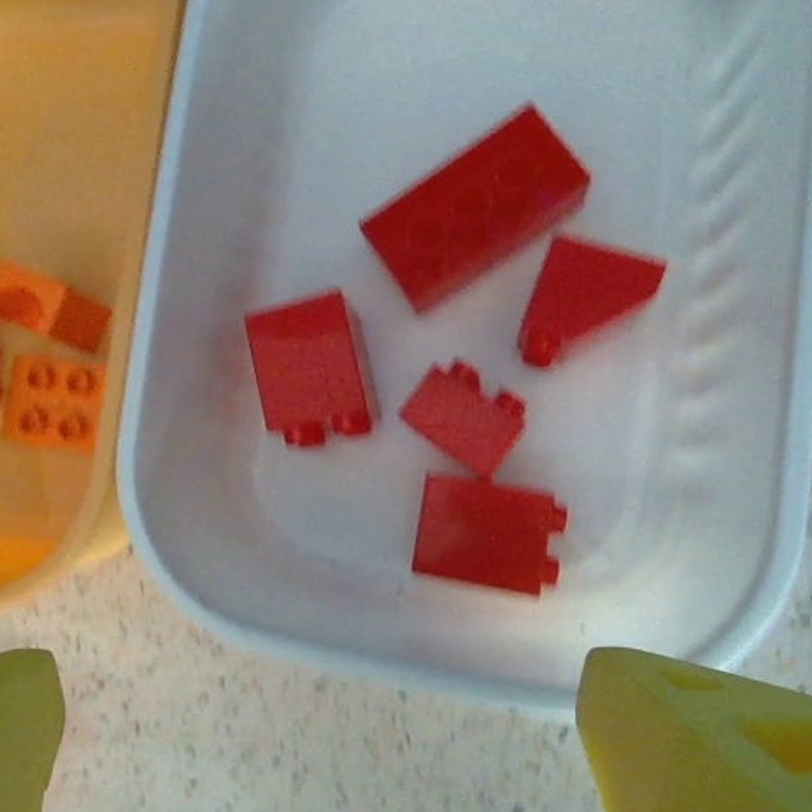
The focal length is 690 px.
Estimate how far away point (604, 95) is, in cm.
22.3
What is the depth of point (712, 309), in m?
0.197
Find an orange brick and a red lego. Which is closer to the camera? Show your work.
Orange brick: pixel (53, 402), depth ≈ 23.9 cm
Red lego: pixel (518, 183), depth ≈ 20.4 cm
Depths: 20.4 < 23.9
Closer: red lego
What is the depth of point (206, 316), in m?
0.213
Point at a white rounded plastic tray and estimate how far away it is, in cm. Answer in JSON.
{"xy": [700, 109], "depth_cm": 21.4}
